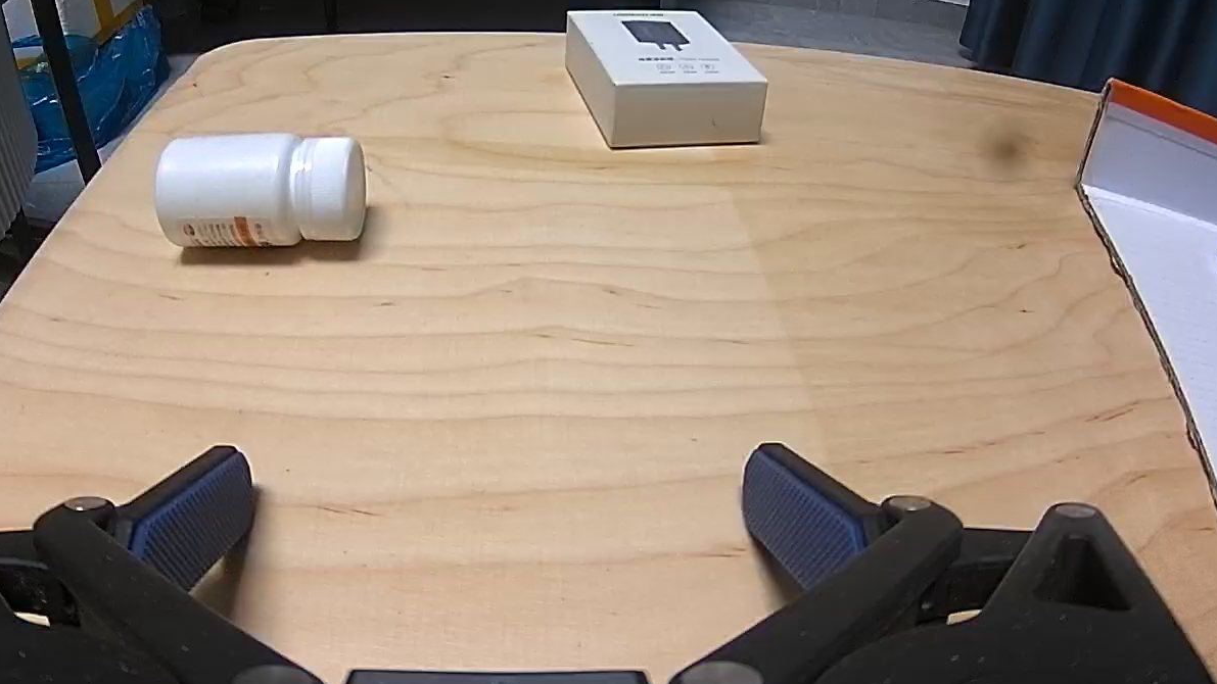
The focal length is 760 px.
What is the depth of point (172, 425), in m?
0.17
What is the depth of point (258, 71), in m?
0.32
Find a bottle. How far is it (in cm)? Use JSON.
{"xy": [268, 189], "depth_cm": 19.3}
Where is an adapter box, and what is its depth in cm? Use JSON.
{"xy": [659, 78], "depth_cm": 24.1}
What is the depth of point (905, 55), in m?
1.34
